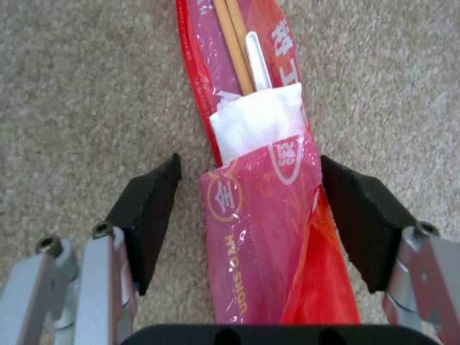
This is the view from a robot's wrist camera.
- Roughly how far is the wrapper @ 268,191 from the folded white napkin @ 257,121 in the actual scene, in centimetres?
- Approx. 2.7 centimetres
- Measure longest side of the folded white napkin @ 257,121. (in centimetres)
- Approx. 4.4 centimetres
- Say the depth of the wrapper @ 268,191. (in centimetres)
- Approx. 10.7 centimetres
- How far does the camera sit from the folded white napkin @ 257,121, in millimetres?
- Approx. 115 millimetres
